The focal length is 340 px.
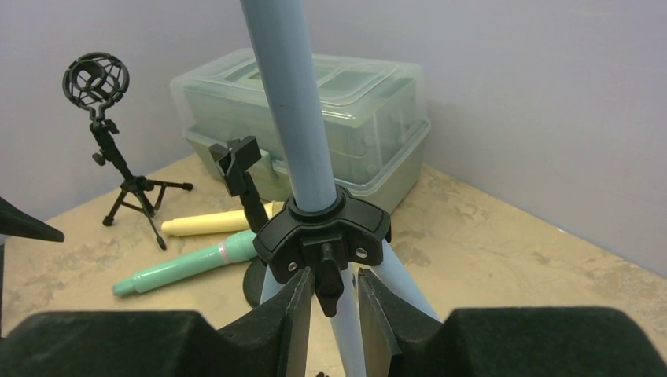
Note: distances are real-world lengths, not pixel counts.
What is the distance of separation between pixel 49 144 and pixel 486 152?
799mm

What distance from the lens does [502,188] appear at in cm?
55.2

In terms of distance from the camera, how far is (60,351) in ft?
0.103

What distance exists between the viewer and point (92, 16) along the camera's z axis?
0.610 metres

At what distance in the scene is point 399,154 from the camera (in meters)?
0.492

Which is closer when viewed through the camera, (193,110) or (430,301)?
(430,301)

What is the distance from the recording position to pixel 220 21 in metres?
0.747

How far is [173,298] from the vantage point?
0.493 metres

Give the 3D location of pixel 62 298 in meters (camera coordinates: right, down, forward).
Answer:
(-0.428, 0.164, 0.520)

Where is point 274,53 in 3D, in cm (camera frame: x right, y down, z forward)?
(-2.1, -4.5, 10.9)

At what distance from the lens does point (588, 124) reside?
41.0cm

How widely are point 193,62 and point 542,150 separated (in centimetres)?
70.1

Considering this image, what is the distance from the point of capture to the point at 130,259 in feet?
1.853

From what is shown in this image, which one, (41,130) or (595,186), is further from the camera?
(41,130)

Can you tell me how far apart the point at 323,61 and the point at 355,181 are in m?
0.226

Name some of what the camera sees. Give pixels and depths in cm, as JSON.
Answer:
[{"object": "black knob", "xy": [328, 283], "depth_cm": 13.5}]

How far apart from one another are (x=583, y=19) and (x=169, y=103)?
2.449 feet

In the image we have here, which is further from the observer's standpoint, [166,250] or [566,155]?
[166,250]
